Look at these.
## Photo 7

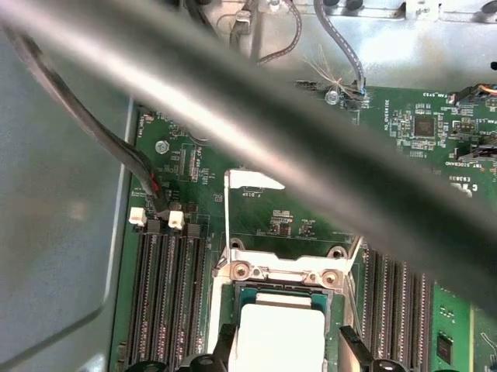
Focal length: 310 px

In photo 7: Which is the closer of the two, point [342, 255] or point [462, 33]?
point [342, 255]
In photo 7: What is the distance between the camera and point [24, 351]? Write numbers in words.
four inches
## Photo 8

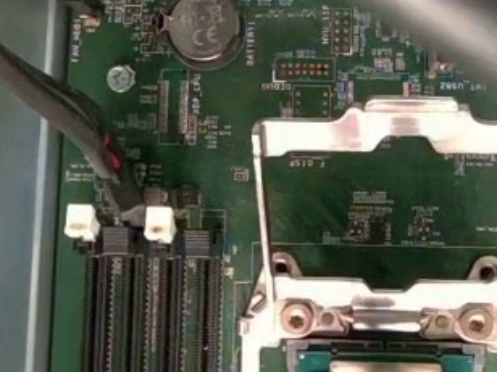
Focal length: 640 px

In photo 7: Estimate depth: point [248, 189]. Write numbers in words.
seven inches
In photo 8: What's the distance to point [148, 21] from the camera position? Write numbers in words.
seven inches
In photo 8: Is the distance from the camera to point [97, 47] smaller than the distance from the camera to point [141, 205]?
no
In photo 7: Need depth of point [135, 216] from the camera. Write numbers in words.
six inches
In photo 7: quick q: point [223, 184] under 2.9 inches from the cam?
no
